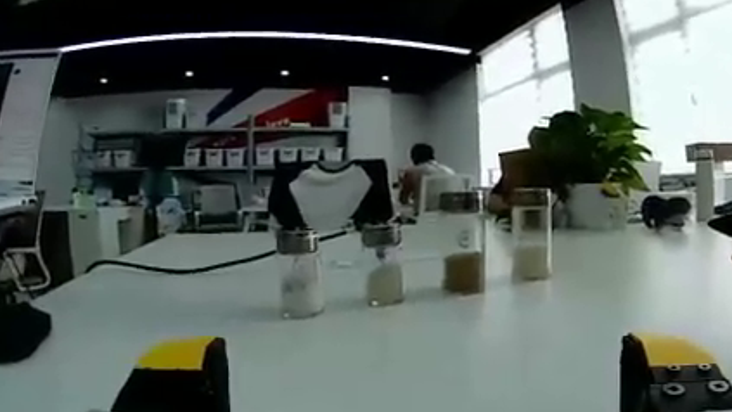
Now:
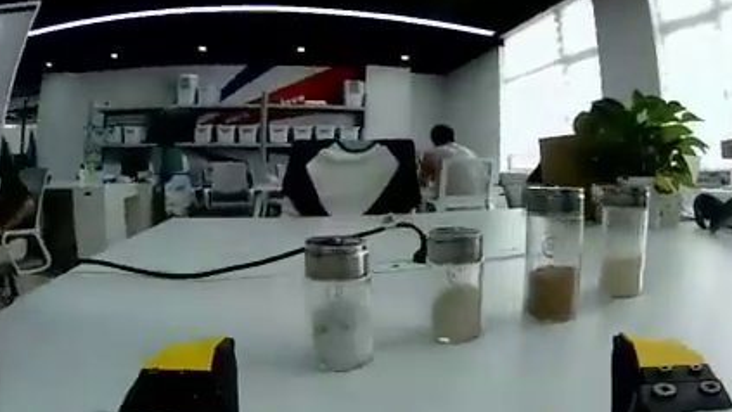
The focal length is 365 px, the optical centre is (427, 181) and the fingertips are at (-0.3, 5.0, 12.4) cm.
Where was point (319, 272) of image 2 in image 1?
[284, 249]
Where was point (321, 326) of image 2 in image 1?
[286, 286]
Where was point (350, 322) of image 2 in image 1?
[305, 281]
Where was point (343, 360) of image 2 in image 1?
[301, 310]
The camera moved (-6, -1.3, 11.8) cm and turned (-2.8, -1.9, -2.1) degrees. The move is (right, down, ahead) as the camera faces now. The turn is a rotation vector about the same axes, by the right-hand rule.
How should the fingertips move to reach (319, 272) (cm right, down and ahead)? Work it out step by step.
Same point in image 1: (284, 249)
Lens distortion: small
With the camera's turn undone = (284, 249) rotated by (2.8, 1.9, 2.1) degrees = (297, 225)
Parallax in y = 225 − 272 = -47 px
Pixels from centre = 225 − 181 = 44 px
Depth = (focal length × move down − pixels from centre × move ahead) ÷ parallax = (365 × (-1.3) − 44 × 11.8) ÷ (-47) = (-474.5 − 519.2) ÷ (-47) = -993.7 ÷ (-47) = 21.1 cm
Right of the camera ≈ -6.6 cm
Down from the camera ≈ 5.6 cm
From the fingertips = (right, down, depth) − fingertips = (-6.6, 5.6, 21.1) − (-0.3, 5.0, 12.4) = (-6.3, 0.6, 8.7) cm
Would closing now pinch that exact spot? no
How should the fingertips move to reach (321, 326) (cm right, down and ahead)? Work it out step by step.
Same point in image 1: (286, 286)
Lens distortion: noticeable, but triangulation still works here
With the camera's turn undone = (286, 286) rotated by (2.8, 1.9, 2.1) degrees = (298, 261)
Parallax in y = 261 − 326 = -65 px
Pixels from centre = 261 − 181 = 80 px
Depth = (focal length × move down − pixels from centre × move ahead) ÷ parallax = (365 × (-1.3) − 80 × 11.8) ÷ (-65) = (-474.5 − 944) ÷ (-65) = -1418.5 ÷ (-65) = 21.8 cm
Right of the camera ≈ -7.0 cm
Down from the camera ≈ 9.5 cm
From the fingertips = (right, down, depth) − fingertips = (-7.0, 9.5, 21.8) − (-0.3, 5.0, 12.4) = (-6.7, 4.5, 9.4) cm
Would closing now pinch that exact spot? no
